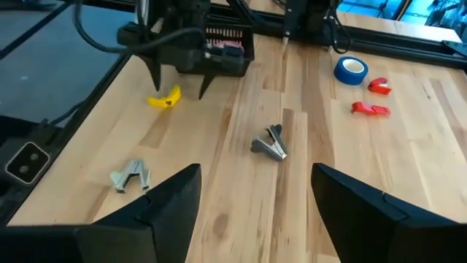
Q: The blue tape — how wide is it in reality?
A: 58 millimetres
